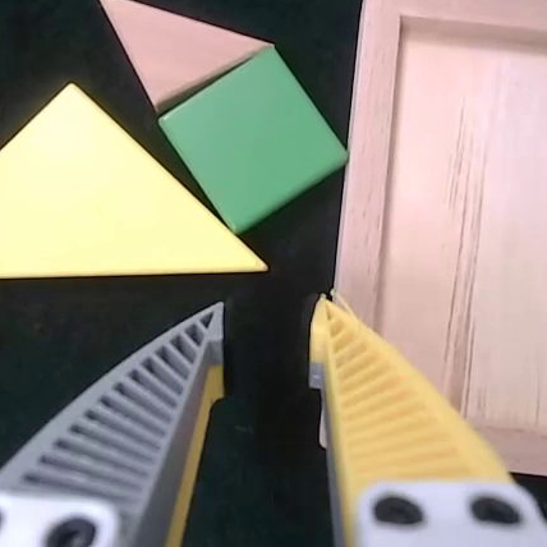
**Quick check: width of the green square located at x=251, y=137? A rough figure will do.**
~4 centimetres

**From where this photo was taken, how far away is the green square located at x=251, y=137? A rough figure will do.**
~15 centimetres

